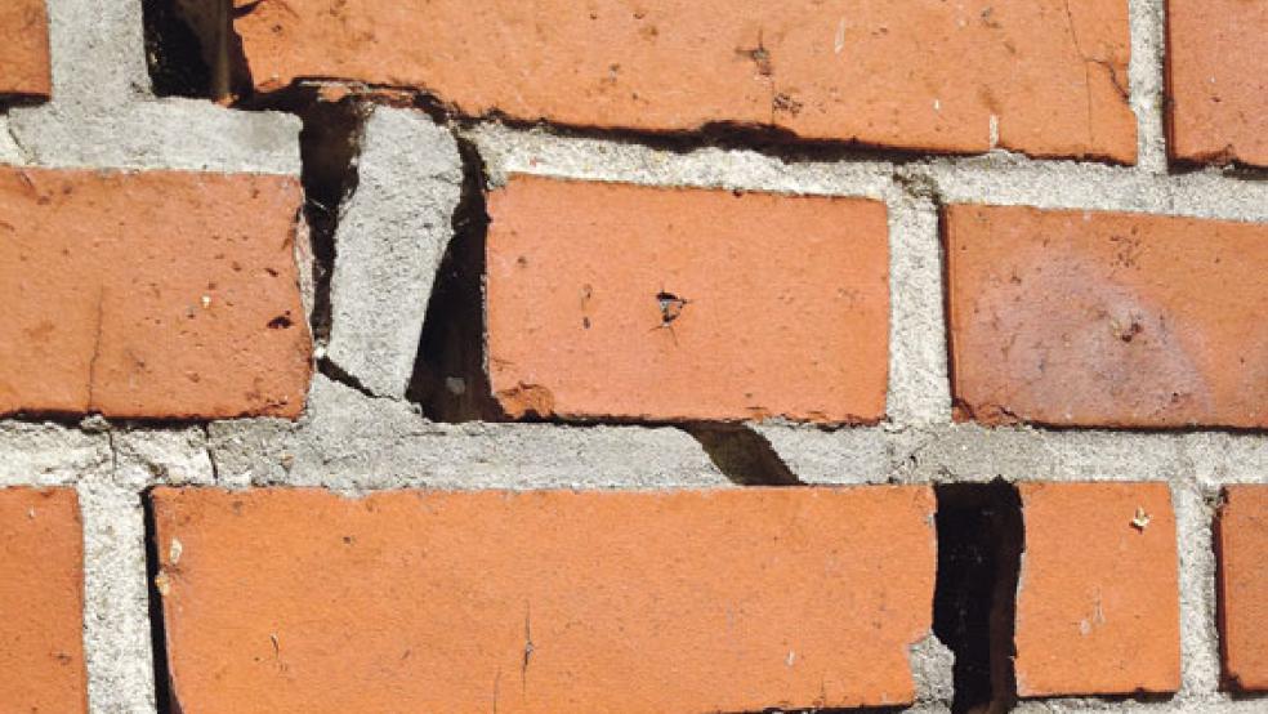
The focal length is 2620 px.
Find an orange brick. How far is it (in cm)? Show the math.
Pixel: (547, 597)
Endpoints: (166, 603), (927, 597)
Apparent size = √((927 − 166)² + (603 − 597)²) = 761 px
Actual size ≈ 23.2 cm
Depth = focal length × actual size ÷ apparent size = 2620 × 23.2 ÷ 761 = 79.9 cm
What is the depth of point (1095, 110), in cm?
87.0
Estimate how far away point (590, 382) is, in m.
0.804
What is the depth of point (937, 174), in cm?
85.0
